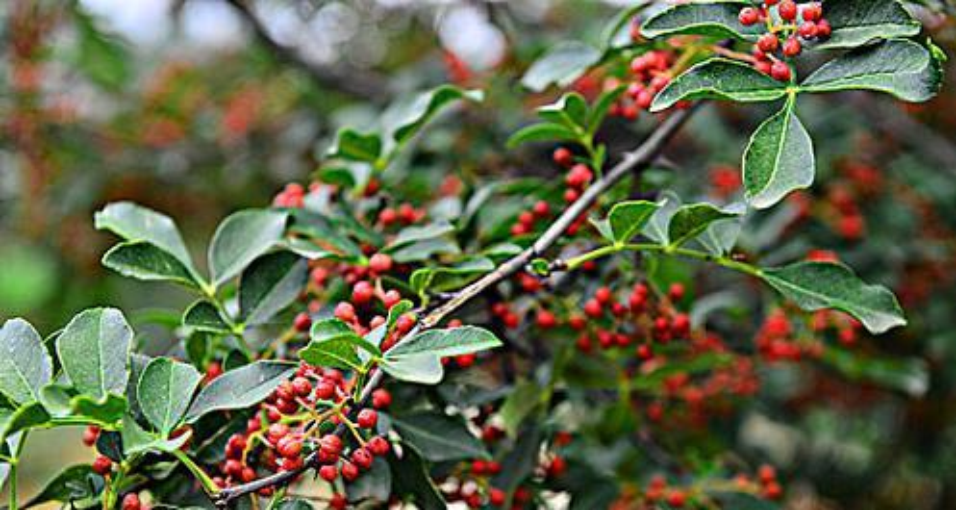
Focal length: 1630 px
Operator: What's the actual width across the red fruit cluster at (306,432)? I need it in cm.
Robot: 3.9
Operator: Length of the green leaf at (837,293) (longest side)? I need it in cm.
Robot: 3.9
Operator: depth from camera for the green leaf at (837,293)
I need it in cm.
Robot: 41.5
